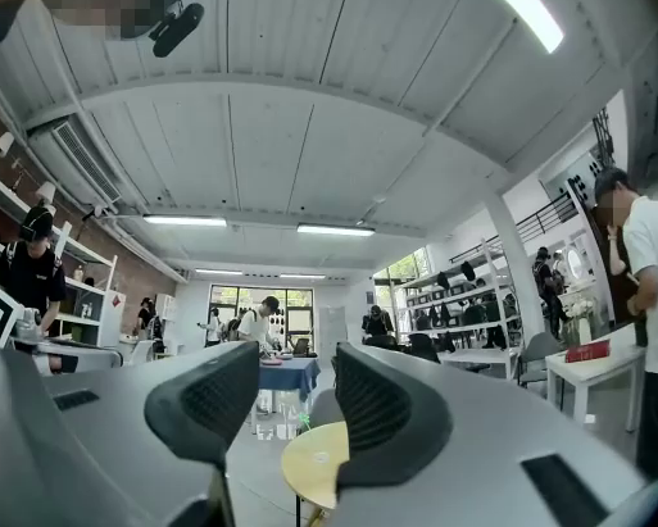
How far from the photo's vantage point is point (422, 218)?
3.432 meters

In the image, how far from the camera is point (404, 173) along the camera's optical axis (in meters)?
2.299

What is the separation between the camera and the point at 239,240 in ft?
12.059

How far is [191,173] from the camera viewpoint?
1.887 m

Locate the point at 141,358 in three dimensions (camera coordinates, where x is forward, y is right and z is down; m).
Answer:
(1.848, -2.540, 1.432)

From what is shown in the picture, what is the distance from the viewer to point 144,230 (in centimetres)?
283.5

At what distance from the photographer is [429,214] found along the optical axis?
3.306 meters

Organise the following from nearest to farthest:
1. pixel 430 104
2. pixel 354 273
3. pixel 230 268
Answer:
pixel 430 104, pixel 230 268, pixel 354 273

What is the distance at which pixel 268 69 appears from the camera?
101.8 centimetres

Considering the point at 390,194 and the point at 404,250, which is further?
the point at 404,250

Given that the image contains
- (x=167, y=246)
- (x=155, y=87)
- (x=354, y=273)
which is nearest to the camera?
(x=155, y=87)

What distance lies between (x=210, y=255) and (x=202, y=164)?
292.8 centimetres

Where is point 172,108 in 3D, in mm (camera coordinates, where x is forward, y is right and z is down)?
(1074, -1370, -1401)

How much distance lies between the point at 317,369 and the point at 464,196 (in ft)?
11.388

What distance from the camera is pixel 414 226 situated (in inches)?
146.29

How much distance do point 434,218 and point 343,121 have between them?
267.9 cm

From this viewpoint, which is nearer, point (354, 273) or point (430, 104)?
point (430, 104)

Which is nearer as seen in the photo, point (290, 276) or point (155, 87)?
point (155, 87)

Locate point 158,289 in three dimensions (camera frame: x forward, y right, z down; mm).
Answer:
(4045, -4544, 806)

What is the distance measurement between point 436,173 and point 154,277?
20.871 ft

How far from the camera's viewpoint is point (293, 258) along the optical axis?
15.811 ft

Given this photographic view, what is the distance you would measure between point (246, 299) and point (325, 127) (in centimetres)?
497.6

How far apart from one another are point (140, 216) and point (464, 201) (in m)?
5.236
